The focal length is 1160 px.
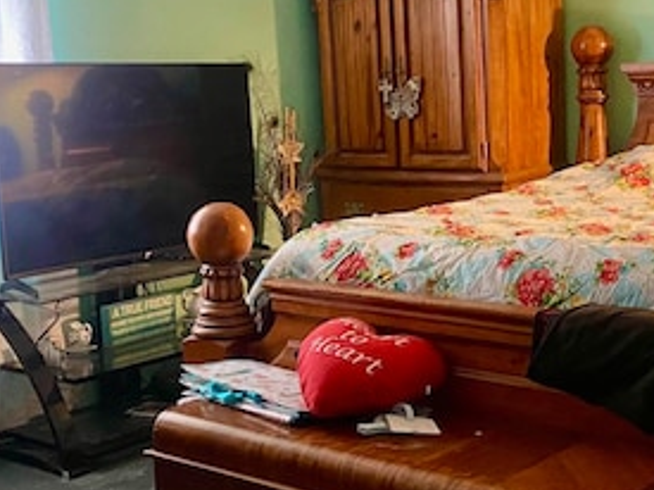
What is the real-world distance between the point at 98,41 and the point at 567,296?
8.24 ft

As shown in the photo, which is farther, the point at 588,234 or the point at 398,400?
the point at 588,234

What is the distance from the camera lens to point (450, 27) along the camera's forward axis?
4678 mm

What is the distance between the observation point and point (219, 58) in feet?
15.9

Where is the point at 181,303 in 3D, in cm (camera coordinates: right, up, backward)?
(-53, -21, -429)

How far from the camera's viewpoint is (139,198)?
13.8 feet

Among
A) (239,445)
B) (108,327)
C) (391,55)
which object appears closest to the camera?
(239,445)

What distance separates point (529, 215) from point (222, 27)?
1.91 meters

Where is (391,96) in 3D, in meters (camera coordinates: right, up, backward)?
(0.28, 0.63, -4.93)

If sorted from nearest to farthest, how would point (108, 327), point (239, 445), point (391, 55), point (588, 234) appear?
point (239, 445)
point (588, 234)
point (108, 327)
point (391, 55)

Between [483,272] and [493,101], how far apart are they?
2.16 meters

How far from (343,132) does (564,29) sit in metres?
1.06

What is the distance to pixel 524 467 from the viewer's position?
216cm

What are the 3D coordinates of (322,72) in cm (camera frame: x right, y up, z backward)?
(-2, 77, -518)

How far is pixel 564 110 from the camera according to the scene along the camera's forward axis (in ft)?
16.4

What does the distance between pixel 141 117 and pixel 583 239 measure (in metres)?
2.00

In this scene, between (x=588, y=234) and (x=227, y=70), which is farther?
(x=227, y=70)

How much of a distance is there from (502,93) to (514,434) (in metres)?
2.51

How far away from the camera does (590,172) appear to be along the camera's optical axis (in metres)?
4.30

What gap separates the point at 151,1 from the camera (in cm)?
455

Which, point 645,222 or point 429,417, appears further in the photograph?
point 645,222

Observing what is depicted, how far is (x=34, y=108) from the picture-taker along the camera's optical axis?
3883 mm

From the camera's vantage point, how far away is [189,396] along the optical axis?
9.02 feet
